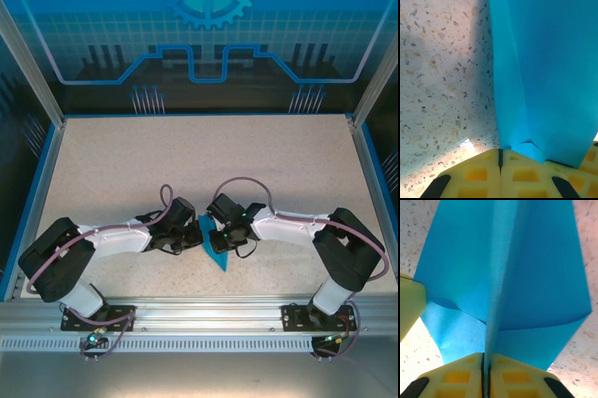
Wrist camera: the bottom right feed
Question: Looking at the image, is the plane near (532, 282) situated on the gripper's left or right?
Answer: right

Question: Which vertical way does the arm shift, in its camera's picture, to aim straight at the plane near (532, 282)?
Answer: up

